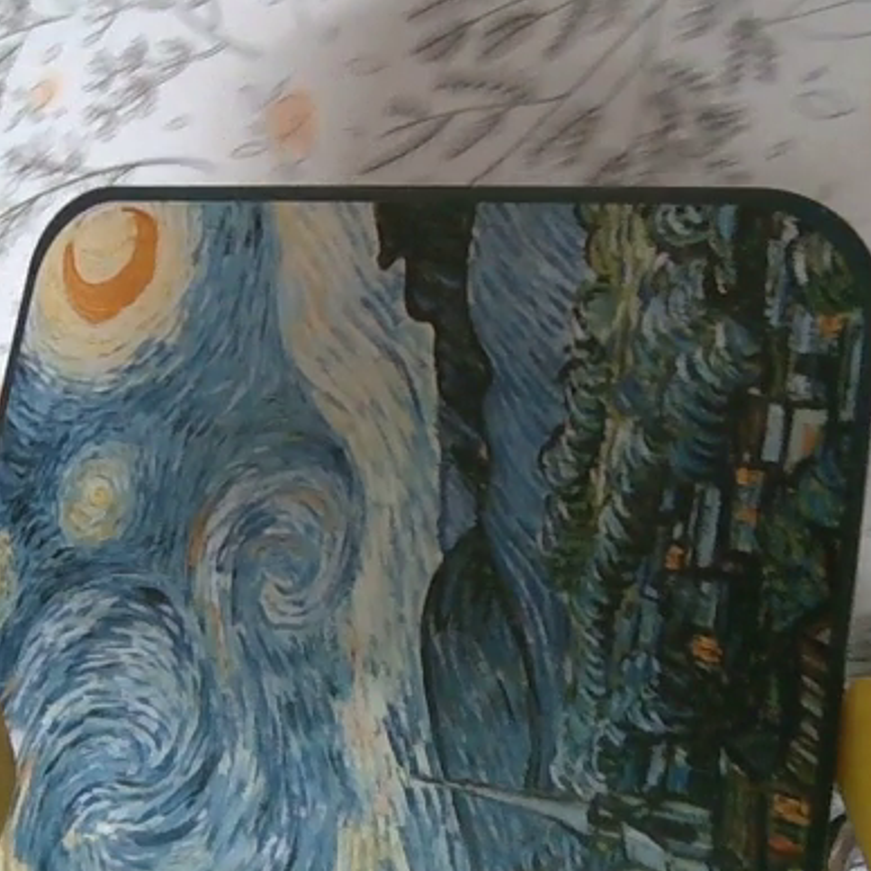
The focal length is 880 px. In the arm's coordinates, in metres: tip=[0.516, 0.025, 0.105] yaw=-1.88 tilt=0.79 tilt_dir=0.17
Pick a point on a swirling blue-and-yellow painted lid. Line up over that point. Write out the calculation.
Swirling blue-and-yellow painted lid: at (428, 530)
Going straight down, the gripper lands at: (475, 710)
Gap right in the picture ≈ -0.006 m
Gap up in the picture ≈ 0.022 m
Picture right, in the arm's axes = (cos(yaw), sin(yaw)) = (cos(-1.88), sin(-1.88)) = (-0.304, -0.953)
Picture up, in the arm's axes = (-sin(yaw), cos(yaw)) = (0.953, -0.304)
Move = gap right · picture right + gap up · picture up = -0.006 · (-0.304, -0.953) + 0.022 · (0.953, -0.304) = (0.023, -0.001) m
Target = tip + move = (0.516, 0.025) + (0.023, -0.001) = (0.539, 0.024) m
Length of the move = √(0.023² + (-0.001)²) = 0.023 m
Lined up already (within 0.02 m)? 0.023 ≥ 0.02, so no
